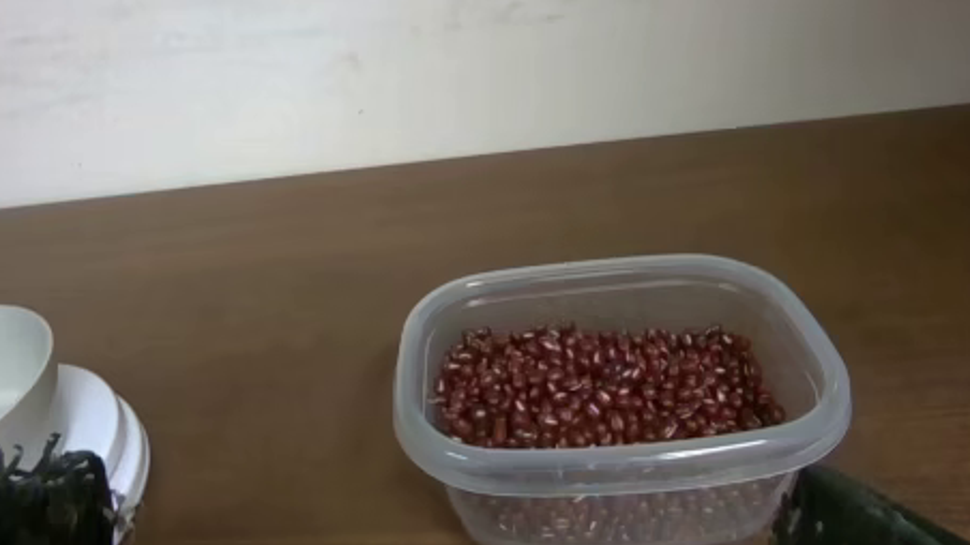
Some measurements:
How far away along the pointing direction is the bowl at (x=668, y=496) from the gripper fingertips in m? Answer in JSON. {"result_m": 0.109}
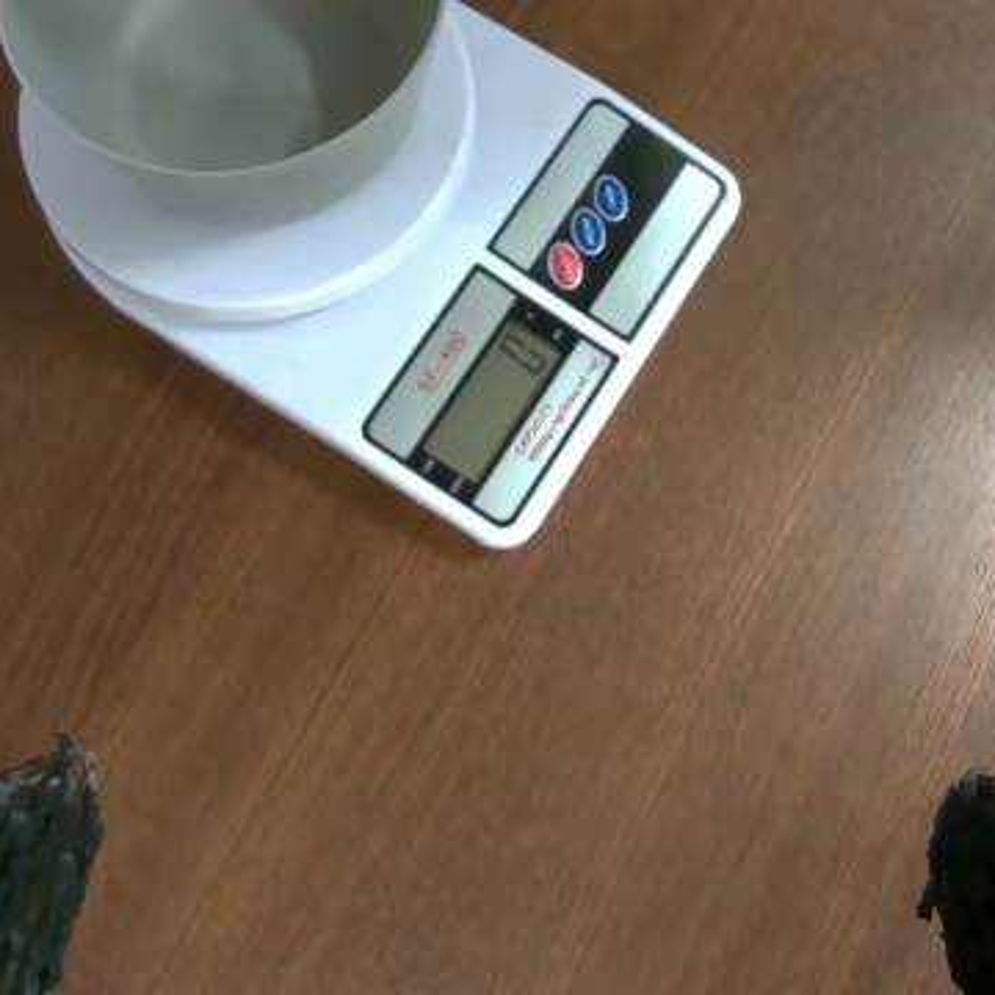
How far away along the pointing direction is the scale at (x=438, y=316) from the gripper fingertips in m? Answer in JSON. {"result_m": 0.212}
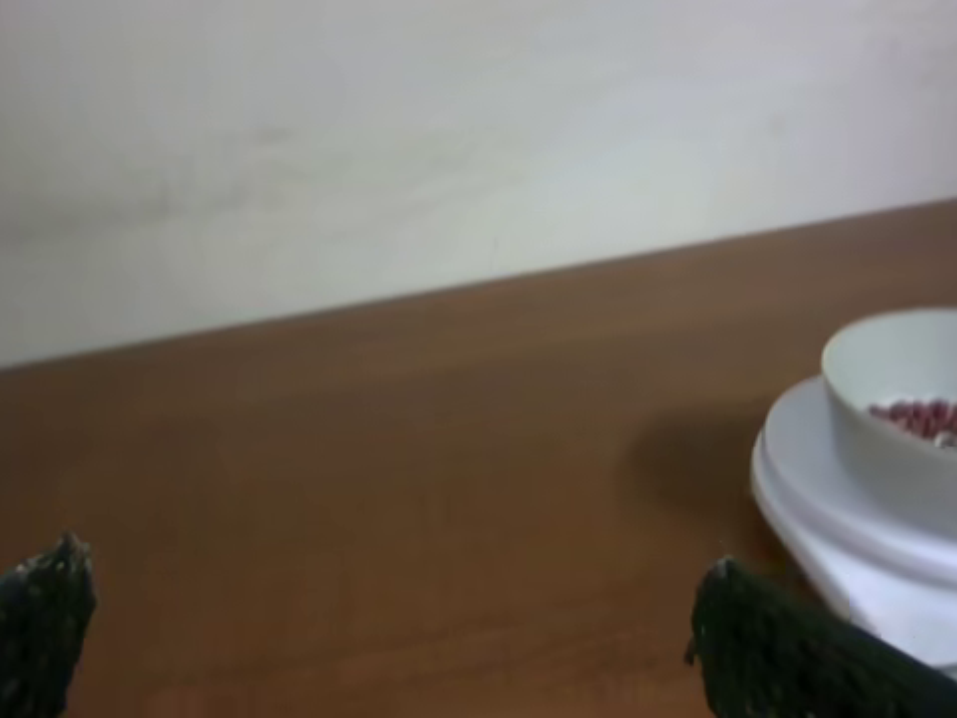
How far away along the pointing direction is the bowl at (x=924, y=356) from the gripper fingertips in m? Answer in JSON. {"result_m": 0.214}
